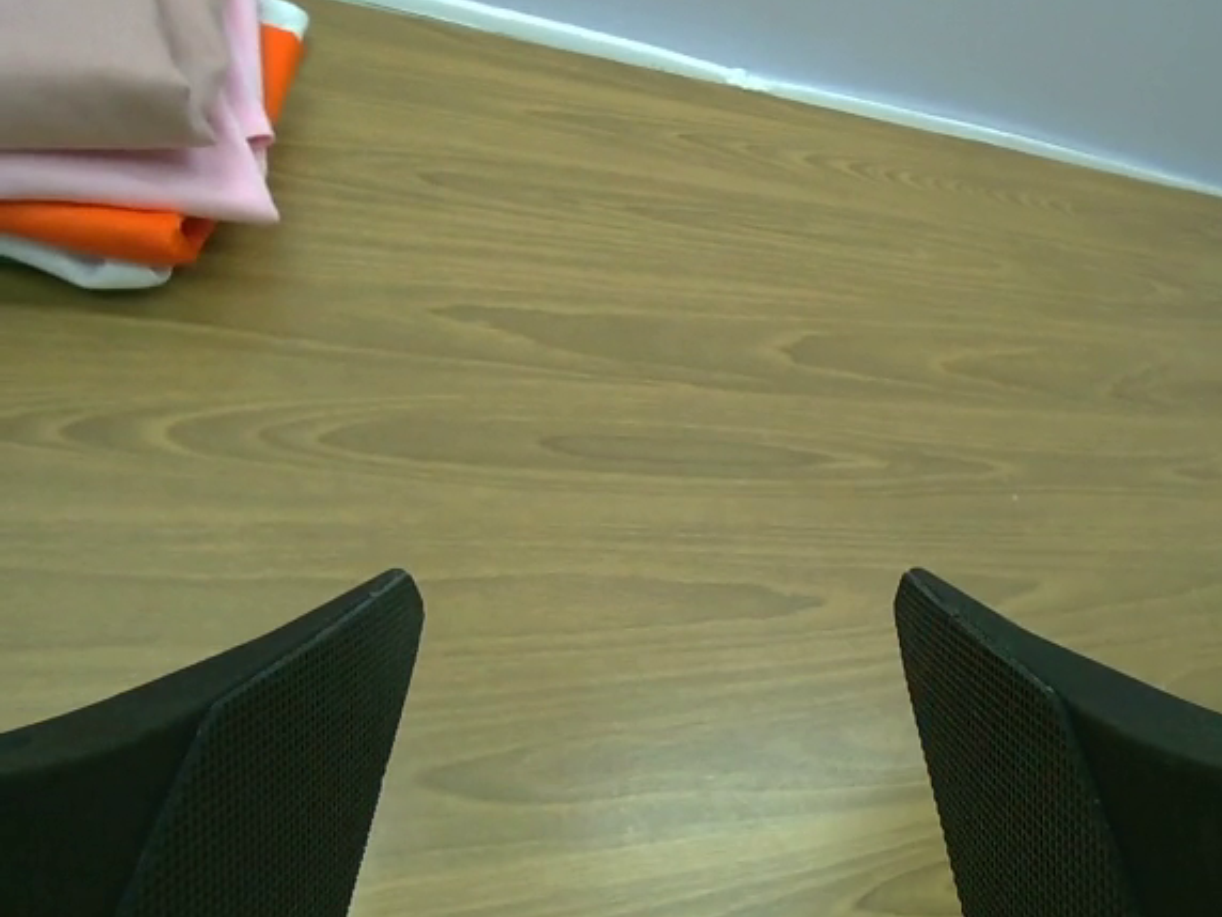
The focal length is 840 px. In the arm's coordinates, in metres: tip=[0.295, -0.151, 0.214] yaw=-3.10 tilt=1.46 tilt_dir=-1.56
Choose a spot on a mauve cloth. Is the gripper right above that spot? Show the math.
Mauve cloth: pixel (112, 48)
Where the gripper would land: (494, 818)
Error right in the picture ≈ -0.187 m
Error up in the picture ≈ 0.241 m
Picture right, in the arm's axes = (cos(yaw), sin(yaw)) = (cos(-3.10), sin(-3.10)) = (-0.999, -0.042)
Picture up, in the arm's axes = (-sin(yaw), cos(yaw)) = (0.042, -0.999)
Move = error right * picture right + error up * picture up = -0.187 * (-0.999, -0.042) + 0.241 * (0.042, -0.999) = (0.197, -0.233) m
Target = tip + move = (0.295, -0.151) + (0.197, -0.233) = (0.492, -0.384) m
Length of the move = sqrt(0.197^2 + (-0.233)^2) = 0.305 m
Lined up (within 0.02 m)? 0.305 >= 0.02, so no
